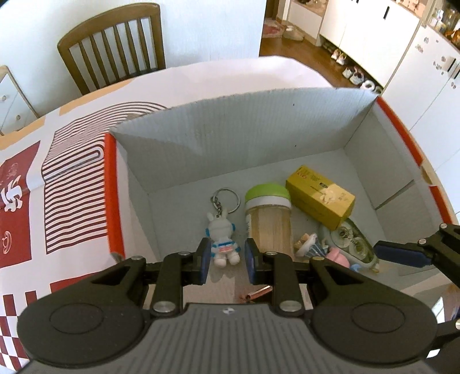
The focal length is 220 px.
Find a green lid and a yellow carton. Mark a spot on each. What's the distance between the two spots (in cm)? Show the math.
Green lid: pixel (270, 188), depth: about 19.6 cm
Yellow carton: pixel (316, 195), depth: about 20.1 cm
Gap across the image: about 4.9 cm
Depth gap = 20.1 - 19.6 = 0.5 cm
Distance = sqrt(gap across the image^2 + depth gap^2) = sqrt(4.9^2 + 0.5^2) = 4.9 cm
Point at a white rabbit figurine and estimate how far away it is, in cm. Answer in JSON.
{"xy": [221, 229], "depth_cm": 20.7}
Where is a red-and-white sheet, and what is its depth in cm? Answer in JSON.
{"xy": [55, 234], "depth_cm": 20.3}
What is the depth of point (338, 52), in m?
1.705
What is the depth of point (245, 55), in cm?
105.3
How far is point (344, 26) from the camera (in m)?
1.396
